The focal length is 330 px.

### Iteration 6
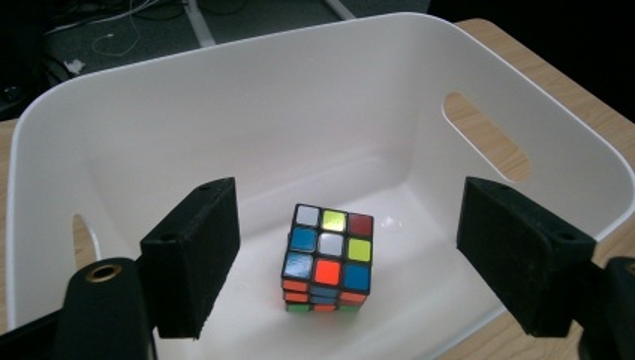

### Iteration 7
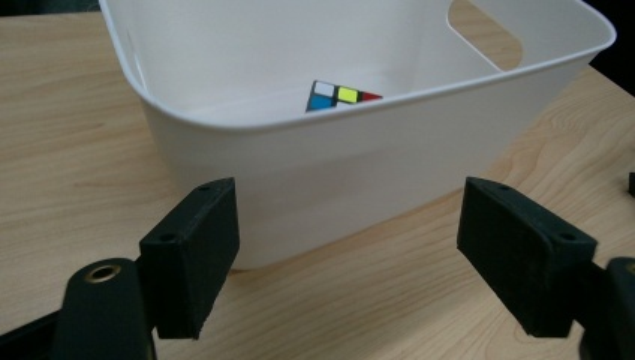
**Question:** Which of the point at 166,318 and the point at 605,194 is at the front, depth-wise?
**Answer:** the point at 166,318

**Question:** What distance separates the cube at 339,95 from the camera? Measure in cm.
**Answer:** about 24.5 cm

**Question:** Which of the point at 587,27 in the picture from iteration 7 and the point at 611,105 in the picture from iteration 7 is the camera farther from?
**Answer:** the point at 611,105 in the picture from iteration 7

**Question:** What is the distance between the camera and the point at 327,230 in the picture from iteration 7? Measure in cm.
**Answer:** about 20.4 cm

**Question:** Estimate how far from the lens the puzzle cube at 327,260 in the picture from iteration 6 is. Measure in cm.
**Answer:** about 20.9 cm

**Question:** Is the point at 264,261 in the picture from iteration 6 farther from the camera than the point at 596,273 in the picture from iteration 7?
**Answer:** yes

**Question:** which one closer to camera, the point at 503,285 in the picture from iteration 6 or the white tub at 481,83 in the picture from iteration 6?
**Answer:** the point at 503,285 in the picture from iteration 6

